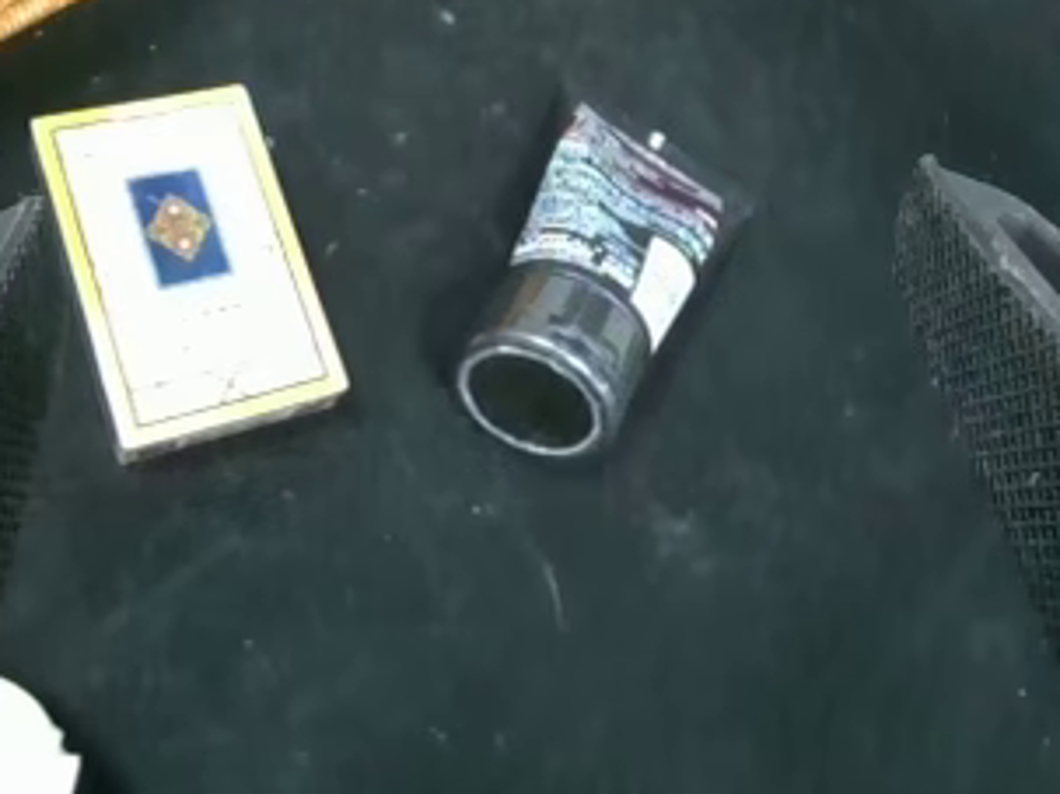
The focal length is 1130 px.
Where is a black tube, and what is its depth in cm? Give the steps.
Location: (631, 225)
Endpoints: (513, 258), (670, 327)
Span in the image = √((670 − 513)² + (327 − 258)²) = 171 px
Actual span ≈ 4.7 cm
Depth = focal length × actual span ÷ span in the image = 1130 × 4.7 ÷ 171 = 31.1 cm
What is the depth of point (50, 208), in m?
0.304
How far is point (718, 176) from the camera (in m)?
0.382
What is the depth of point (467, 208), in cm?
35.2
